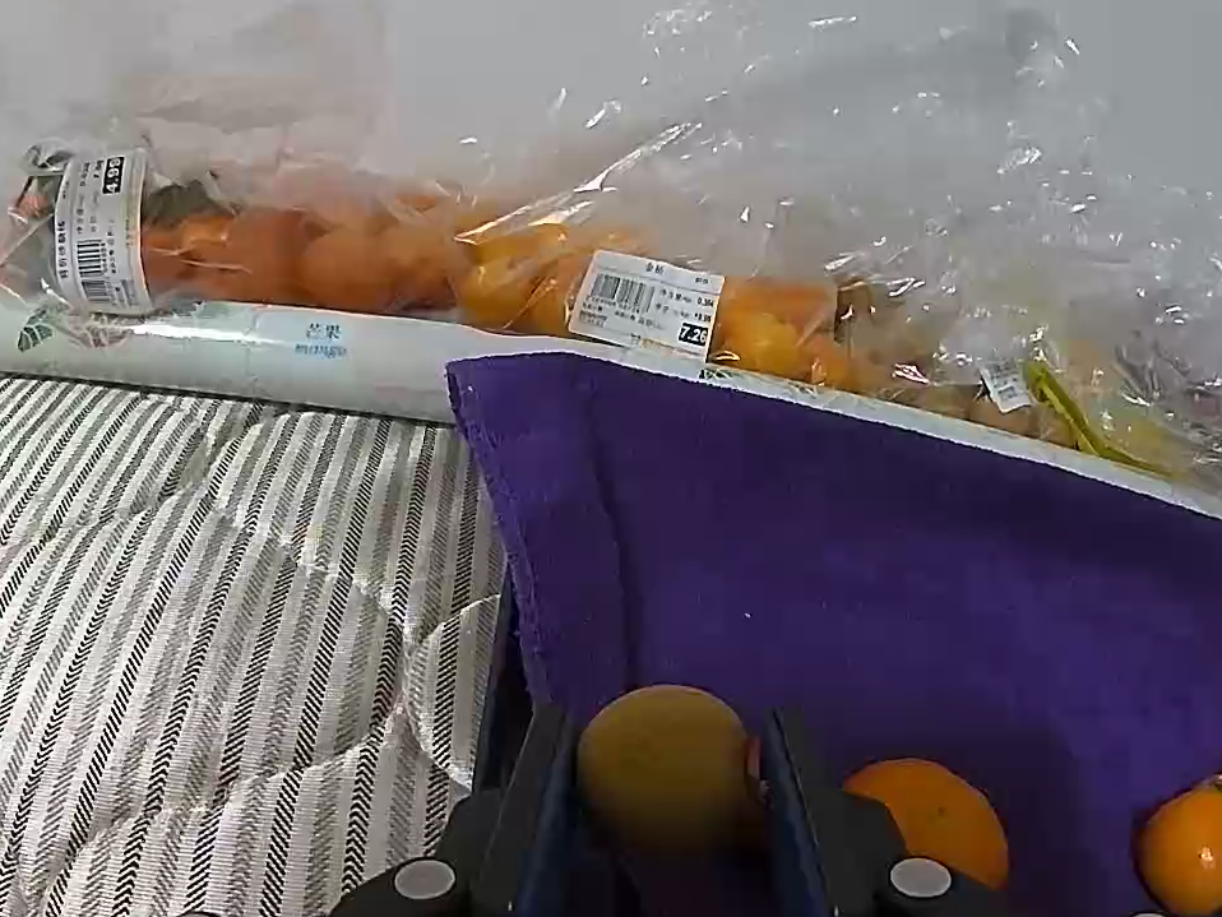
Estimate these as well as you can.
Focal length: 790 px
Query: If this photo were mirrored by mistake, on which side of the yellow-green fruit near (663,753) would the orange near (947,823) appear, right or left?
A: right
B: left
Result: B
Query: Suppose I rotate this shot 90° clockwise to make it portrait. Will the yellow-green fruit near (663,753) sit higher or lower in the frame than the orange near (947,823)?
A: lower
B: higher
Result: B
